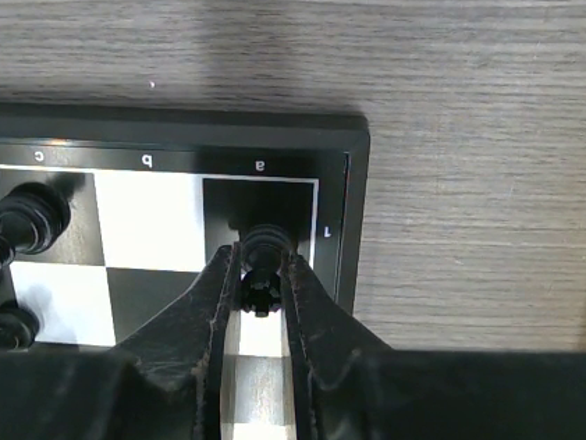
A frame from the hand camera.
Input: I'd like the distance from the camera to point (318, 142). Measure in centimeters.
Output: approximately 14.8 cm
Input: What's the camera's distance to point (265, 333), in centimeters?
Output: approximately 17.8 cm
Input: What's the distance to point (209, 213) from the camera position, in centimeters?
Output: approximately 15.8 cm
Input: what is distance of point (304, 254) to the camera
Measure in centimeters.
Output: approximately 16.3 cm
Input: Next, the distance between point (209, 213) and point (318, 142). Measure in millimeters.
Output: approximately 38 mm
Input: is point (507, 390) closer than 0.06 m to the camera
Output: yep
